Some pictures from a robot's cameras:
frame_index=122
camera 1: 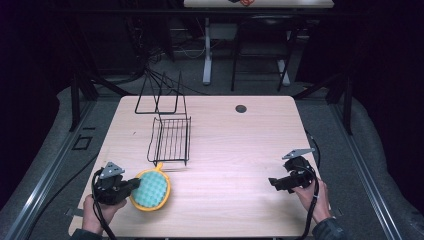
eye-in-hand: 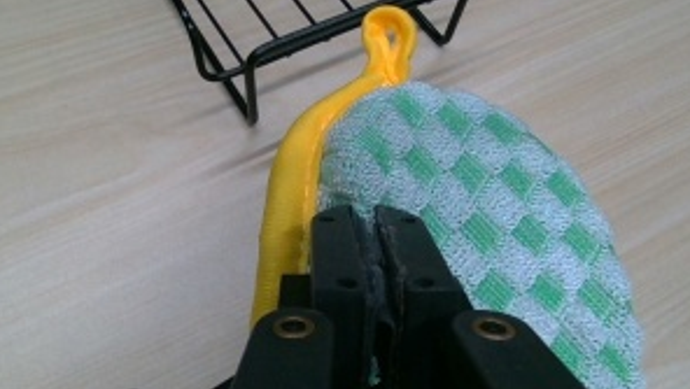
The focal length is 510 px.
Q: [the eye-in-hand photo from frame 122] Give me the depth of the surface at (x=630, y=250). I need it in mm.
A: The distance from the camera to the surface at (x=630, y=250) comes out to 216 mm.
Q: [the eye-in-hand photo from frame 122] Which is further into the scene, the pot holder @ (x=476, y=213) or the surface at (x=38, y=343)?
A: Out of the pot holder @ (x=476, y=213) and the surface at (x=38, y=343), the one further from the camera is the surface at (x=38, y=343).
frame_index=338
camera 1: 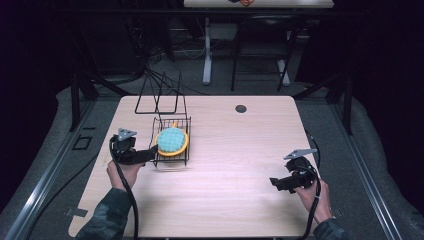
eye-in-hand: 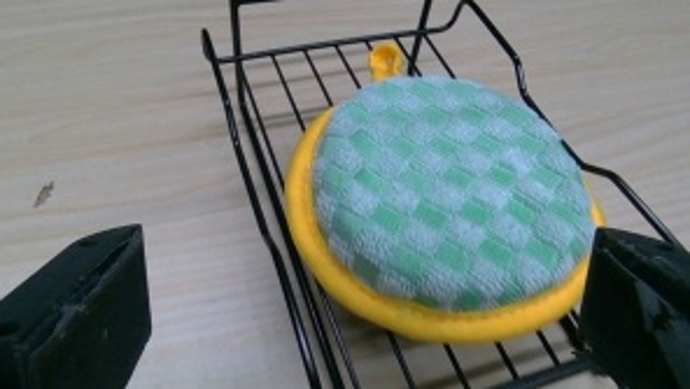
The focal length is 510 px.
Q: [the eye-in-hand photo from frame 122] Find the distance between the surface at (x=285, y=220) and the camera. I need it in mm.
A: The estimated depth of the surface at (x=285, y=220) from the camera is 131 mm.
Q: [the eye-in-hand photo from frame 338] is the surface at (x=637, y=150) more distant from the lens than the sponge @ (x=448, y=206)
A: yes
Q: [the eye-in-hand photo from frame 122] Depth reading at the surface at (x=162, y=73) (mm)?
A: Measured from the camera, the surface at (x=162, y=73) is 232 mm away.
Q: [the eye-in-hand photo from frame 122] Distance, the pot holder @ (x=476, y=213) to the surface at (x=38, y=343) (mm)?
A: The distance from the pot holder @ (x=476, y=213) to the surface at (x=38, y=343) is 154 mm.
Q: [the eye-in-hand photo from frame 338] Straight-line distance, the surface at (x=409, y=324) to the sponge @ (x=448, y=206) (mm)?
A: The vector from the surface at (x=409, y=324) to the sponge @ (x=448, y=206) has a length of 43 mm.
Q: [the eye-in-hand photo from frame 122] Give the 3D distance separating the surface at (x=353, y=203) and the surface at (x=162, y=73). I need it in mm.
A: The 3D distance between the surface at (x=353, y=203) and the surface at (x=162, y=73) comes to 143 mm.
